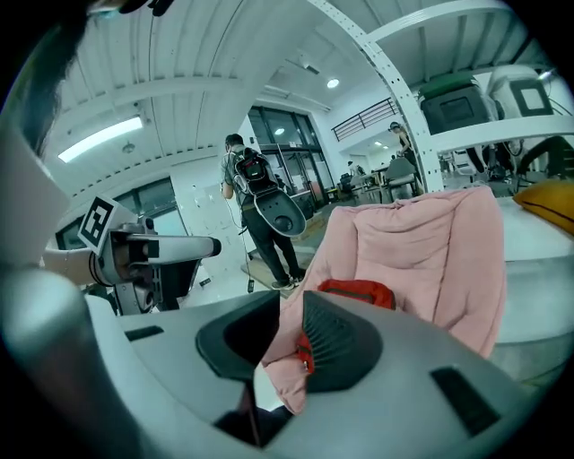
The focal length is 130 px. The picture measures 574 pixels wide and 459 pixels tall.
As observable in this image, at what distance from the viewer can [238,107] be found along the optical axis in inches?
64.59

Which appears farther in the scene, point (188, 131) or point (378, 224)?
point (188, 131)

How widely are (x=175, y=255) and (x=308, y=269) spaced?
20.89 inches

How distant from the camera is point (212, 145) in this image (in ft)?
8.381

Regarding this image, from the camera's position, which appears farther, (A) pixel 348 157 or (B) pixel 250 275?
(A) pixel 348 157

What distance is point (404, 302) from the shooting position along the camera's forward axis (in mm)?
327

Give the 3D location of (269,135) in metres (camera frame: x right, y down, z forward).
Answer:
(-0.696, -2.954, 3.934)

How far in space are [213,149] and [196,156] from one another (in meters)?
0.407

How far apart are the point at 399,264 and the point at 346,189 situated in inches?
182.46

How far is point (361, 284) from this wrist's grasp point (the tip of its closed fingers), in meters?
0.419

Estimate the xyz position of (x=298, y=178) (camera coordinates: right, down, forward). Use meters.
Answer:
(0.251, -1.591, 4.423)

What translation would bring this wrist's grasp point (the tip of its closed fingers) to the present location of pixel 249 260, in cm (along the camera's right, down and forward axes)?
(-85.0, 66.9, 261.4)

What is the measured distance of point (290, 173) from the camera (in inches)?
167.78

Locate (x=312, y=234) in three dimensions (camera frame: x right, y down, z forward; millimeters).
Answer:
(392, 152, 2414)

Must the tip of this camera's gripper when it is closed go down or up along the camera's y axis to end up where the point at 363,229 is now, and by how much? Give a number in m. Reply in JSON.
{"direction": "up", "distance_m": 0.037}

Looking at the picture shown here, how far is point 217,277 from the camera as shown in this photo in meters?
2.378

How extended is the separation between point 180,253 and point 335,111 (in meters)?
7.165

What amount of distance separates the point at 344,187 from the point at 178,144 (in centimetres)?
485.6

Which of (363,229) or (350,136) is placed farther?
(350,136)

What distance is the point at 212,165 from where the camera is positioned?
2633mm

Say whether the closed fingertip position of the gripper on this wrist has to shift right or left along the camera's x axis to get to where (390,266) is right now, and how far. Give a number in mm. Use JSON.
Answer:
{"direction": "right", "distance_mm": 369}

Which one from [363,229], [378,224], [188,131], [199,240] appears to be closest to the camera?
[199,240]

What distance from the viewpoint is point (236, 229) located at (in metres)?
2.649

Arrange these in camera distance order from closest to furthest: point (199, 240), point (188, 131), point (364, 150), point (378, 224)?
point (199, 240) → point (378, 224) → point (188, 131) → point (364, 150)

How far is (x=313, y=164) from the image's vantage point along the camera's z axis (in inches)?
189.93

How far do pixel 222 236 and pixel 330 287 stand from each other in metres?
2.477

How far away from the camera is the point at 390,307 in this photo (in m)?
0.273
